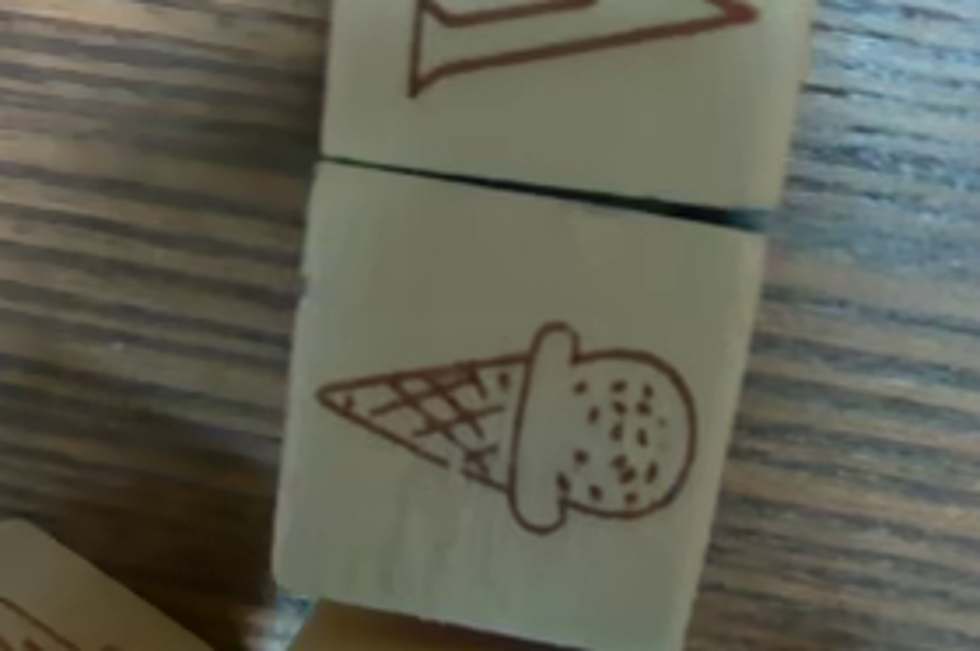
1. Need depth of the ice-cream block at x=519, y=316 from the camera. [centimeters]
7.4
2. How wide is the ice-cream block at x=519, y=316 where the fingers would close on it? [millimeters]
29
